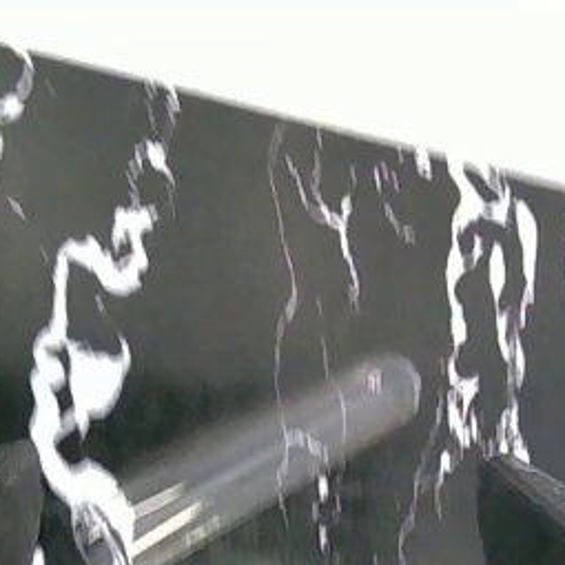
Give me the width of the tube, please.
(1) 0.047 metres
(2) 0.006 metres
(3) 0.012 metres
(4) 0.023 metres
(4)
